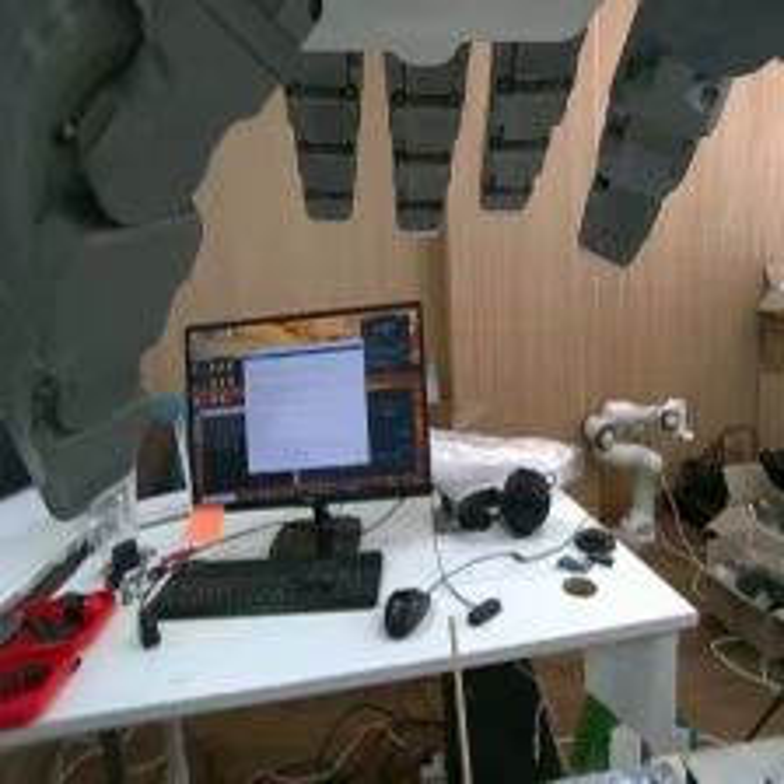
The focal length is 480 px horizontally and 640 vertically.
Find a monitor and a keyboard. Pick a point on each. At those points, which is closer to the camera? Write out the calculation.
Monitor: pixel (313, 411), depth ≈ 105.3 cm
Keyboard: pixel (197, 589), depth ≈ 92.4 cm
Comparison: 92.4 < 105.3
Closer: keyboard
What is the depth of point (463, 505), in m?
1.095
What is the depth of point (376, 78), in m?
2.510
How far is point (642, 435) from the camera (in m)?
2.720
